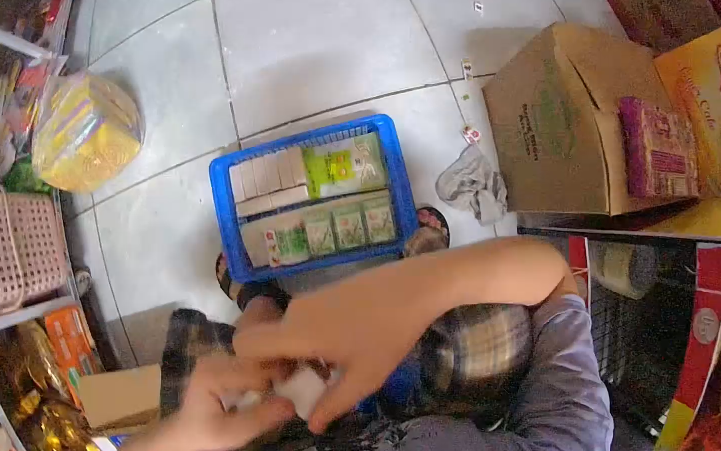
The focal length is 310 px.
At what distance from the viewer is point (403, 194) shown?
555 millimetres

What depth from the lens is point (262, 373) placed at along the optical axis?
0.15 metres

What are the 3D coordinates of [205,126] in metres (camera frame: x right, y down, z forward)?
(-0.364, -0.239, 0.638)

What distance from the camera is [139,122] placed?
23.84 inches

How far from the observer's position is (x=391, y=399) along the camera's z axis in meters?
0.22

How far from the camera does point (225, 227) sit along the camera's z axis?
0.58m

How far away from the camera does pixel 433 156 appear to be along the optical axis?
64.2 centimetres

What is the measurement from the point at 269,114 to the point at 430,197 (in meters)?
0.40

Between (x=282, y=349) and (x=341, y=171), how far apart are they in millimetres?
482

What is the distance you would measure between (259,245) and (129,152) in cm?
43.7

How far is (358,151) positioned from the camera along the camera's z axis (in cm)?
59.1

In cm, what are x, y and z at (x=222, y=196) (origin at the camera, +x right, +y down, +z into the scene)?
(-27.4, -5.9, 56.9)

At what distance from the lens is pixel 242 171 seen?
1.924 feet

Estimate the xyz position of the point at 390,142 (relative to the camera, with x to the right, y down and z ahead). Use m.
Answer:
(0.056, -0.153, 0.555)

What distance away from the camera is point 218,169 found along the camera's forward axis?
1.845 feet
